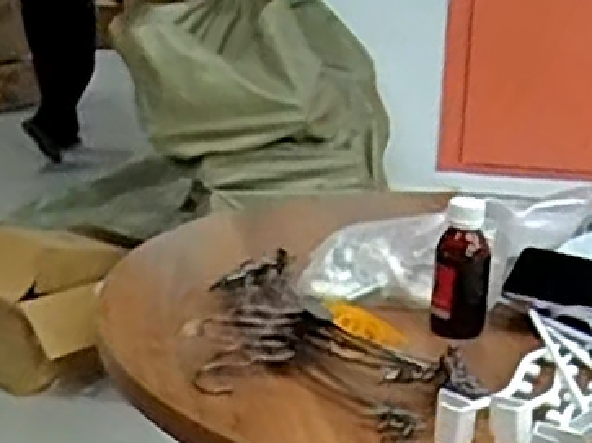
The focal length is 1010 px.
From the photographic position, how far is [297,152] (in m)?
1.998

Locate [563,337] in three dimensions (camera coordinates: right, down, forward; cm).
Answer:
(21.6, 9.4, 80.5)

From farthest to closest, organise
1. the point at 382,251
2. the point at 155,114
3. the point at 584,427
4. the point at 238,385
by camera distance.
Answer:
the point at 155,114 → the point at 382,251 → the point at 238,385 → the point at 584,427

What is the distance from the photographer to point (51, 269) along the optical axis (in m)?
2.160

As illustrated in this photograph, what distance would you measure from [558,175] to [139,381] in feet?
7.227

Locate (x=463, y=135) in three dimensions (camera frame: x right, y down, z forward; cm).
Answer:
(48.1, -24.5, 287.6)

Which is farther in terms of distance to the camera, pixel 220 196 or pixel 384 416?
pixel 220 196

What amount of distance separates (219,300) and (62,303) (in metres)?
1.313

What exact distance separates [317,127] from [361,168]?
0.391ft

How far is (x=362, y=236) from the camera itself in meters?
0.923

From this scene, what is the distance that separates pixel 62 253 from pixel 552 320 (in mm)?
1537

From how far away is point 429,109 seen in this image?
2909 mm

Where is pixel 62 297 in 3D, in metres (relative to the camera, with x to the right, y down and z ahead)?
(-0.473, 0.155, 2.114)

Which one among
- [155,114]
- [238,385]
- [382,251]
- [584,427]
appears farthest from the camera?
[155,114]

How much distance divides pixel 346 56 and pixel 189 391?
1.786 meters

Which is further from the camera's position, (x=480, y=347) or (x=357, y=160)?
(x=357, y=160)

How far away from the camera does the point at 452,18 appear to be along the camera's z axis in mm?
2749

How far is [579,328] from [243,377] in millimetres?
273

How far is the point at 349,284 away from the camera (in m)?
0.888

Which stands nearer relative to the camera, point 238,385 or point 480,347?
point 238,385

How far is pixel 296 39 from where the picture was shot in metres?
2.117

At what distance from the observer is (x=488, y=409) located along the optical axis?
2.222 feet

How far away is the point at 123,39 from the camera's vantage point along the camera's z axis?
1932mm
